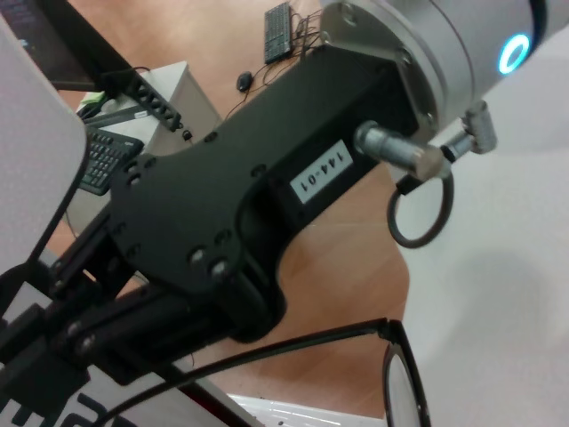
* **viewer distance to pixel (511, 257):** 41.8 cm
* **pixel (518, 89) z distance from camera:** 52.1 cm
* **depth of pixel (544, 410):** 34.4 cm
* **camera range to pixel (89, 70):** 102.5 cm
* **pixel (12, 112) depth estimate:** 24.8 cm
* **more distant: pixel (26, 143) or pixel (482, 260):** Pixel (482, 260)
